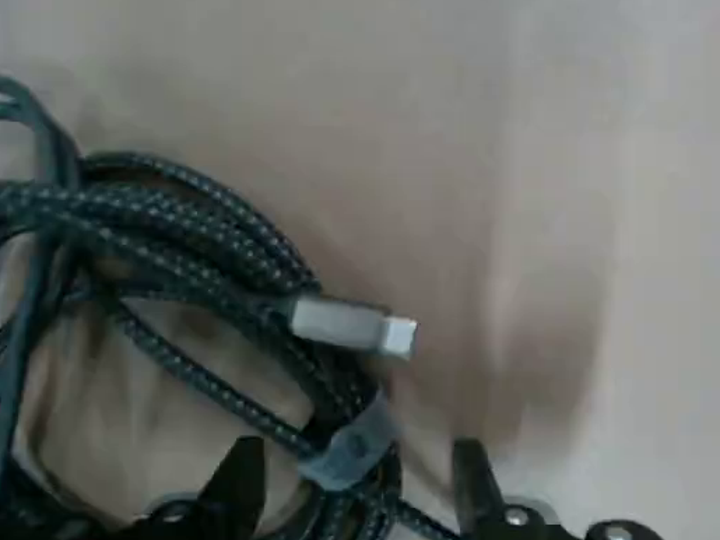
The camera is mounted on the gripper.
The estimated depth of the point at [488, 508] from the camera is 4.2 inches.
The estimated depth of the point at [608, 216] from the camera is 5.2 inches.
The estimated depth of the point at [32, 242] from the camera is 6.1 inches.
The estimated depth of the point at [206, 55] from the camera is 5.6 inches.
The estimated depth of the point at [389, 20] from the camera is 5.3 inches.
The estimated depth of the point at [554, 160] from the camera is 5.2 inches.
